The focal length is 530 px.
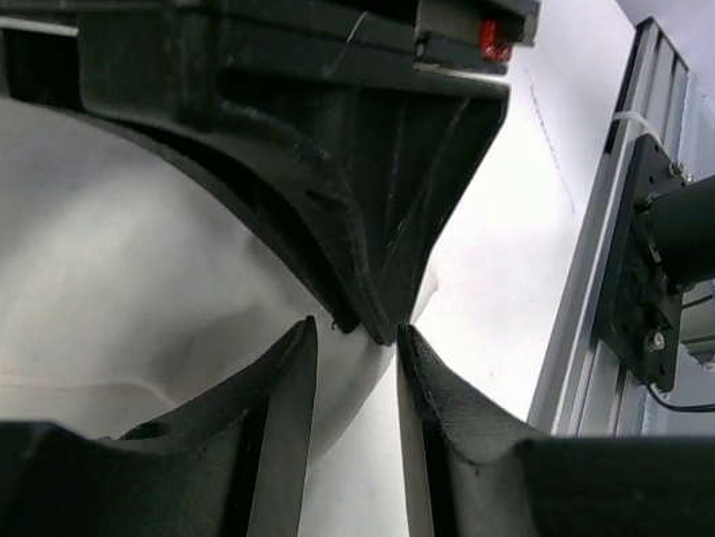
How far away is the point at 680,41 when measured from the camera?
511 mm

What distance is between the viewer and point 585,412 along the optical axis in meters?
0.266

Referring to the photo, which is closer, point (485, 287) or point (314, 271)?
point (314, 271)

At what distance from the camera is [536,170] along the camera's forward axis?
309mm

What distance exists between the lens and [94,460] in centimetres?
4.0

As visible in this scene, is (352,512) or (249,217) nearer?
(249,217)

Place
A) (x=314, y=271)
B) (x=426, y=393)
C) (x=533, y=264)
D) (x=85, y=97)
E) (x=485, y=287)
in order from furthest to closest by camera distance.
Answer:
1. (x=533, y=264)
2. (x=485, y=287)
3. (x=314, y=271)
4. (x=426, y=393)
5. (x=85, y=97)

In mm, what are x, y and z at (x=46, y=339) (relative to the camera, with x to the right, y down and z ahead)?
(-82, 19, 141)

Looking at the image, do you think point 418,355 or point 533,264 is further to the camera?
point 533,264

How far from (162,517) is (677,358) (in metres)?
0.365

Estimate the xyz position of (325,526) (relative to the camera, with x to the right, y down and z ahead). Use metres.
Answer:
(-0.010, 0.084, 0.170)

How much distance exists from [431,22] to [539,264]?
211 millimetres

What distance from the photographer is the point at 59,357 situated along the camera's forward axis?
0.142 meters

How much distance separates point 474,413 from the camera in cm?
8.3

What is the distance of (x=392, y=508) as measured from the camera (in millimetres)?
187

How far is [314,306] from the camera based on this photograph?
0.624ft

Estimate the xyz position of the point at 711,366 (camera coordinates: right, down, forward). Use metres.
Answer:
(0.249, 0.069, 0.358)

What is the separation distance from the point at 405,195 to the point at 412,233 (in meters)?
0.016

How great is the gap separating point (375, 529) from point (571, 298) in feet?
0.580

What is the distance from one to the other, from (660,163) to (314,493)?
36.6cm

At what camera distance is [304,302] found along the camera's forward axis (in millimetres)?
190

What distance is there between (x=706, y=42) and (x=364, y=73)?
576 mm

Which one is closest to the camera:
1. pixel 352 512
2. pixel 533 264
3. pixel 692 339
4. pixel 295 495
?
pixel 295 495
